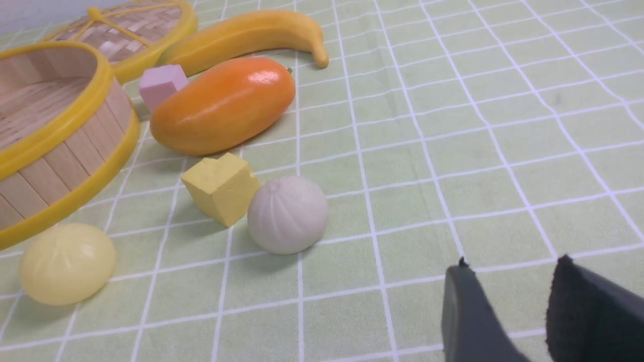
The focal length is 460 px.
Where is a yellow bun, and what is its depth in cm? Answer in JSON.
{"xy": [68, 262], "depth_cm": 27.7}
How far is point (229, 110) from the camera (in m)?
0.36
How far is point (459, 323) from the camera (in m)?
0.09
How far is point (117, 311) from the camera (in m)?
0.28
